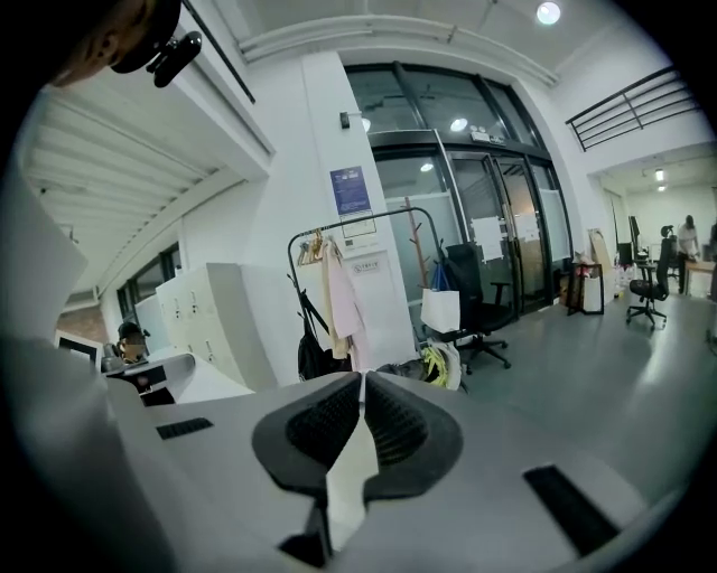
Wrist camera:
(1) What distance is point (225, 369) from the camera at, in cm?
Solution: 117.8 cm
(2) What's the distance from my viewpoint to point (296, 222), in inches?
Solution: 58.1 in
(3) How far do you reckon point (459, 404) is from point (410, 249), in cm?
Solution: 195.8 cm
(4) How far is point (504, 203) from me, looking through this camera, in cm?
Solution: 180.4 cm
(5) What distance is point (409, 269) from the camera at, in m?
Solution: 1.911 m
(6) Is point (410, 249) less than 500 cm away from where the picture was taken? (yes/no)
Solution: yes
